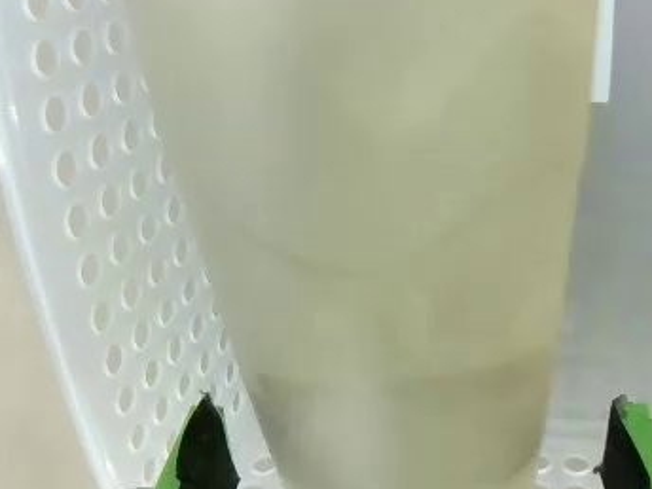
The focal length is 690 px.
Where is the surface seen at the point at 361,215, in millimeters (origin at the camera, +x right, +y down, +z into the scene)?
(5, -4, 97)

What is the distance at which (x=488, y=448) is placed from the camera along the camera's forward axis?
0.413 feet

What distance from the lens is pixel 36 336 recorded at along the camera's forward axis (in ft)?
0.84

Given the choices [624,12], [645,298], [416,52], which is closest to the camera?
[416,52]

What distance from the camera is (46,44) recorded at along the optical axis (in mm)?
129

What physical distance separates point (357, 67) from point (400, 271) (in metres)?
0.03

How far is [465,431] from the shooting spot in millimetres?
121

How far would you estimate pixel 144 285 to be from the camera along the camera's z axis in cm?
16.6

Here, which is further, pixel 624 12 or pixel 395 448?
pixel 624 12

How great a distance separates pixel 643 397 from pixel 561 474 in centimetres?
3.4

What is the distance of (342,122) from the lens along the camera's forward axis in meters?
0.09

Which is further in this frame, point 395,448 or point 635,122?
point 635,122

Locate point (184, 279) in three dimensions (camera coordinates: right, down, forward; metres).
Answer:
(-0.038, 0.009, 0.182)

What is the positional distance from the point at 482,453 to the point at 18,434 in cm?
23.4

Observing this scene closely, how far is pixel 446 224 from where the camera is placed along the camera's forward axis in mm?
97

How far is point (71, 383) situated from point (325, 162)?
0.291 ft

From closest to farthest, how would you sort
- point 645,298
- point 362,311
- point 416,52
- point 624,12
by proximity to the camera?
point 416,52 < point 362,311 < point 624,12 < point 645,298

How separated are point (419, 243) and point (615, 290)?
0.11 m

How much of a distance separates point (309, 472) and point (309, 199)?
2.57 inches

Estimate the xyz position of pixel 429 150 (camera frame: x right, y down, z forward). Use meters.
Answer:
(0.014, -0.013, 0.091)

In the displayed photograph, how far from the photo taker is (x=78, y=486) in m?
0.28

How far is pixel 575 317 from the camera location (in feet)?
0.61

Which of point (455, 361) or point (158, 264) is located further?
point (158, 264)
